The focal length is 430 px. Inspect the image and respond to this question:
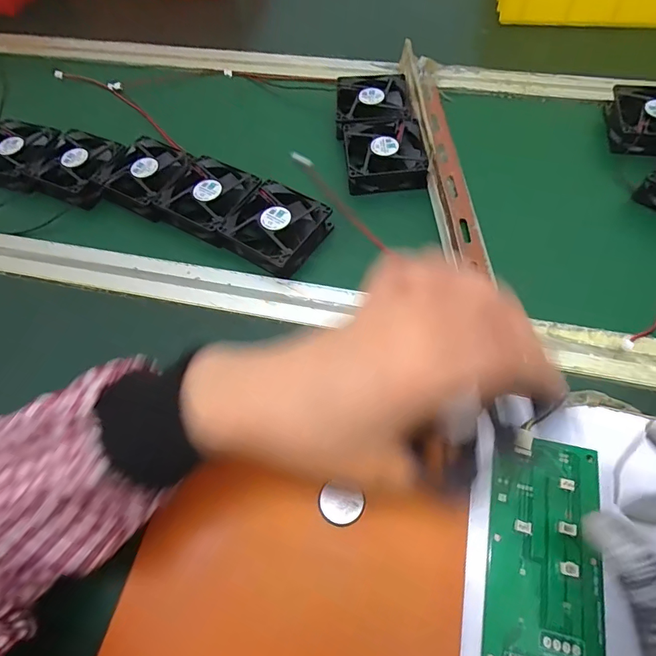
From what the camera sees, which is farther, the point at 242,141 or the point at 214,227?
the point at 242,141

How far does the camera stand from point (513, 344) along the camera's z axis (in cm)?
18.0

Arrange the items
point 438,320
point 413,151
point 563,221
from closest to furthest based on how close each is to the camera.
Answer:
point 438,320
point 413,151
point 563,221

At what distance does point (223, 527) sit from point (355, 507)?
0.295 ft

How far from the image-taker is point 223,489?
29.3 centimetres

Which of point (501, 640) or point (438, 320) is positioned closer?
point (438, 320)

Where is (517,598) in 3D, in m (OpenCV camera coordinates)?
(0.111, 0.158, 0.253)

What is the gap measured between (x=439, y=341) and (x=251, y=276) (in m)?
0.249

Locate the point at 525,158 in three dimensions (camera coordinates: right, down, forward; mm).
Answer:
(237, -203, 519)

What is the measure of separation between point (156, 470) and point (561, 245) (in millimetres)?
508

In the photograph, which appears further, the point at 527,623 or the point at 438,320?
the point at 527,623

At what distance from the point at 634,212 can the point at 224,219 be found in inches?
17.49

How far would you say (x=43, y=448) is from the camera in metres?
0.208

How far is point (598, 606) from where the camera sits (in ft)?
0.813

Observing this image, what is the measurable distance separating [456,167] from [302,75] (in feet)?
0.816

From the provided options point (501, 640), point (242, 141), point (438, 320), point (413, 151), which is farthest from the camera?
point (242, 141)

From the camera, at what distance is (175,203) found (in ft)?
1.411

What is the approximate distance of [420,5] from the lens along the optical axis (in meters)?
0.607

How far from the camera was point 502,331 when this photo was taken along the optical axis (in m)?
0.184

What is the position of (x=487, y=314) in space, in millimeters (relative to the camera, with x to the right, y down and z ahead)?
(70, -6, 189)

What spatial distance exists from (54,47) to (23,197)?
0.970 feet

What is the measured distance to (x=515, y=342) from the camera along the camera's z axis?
0.596ft

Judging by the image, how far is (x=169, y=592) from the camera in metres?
0.268
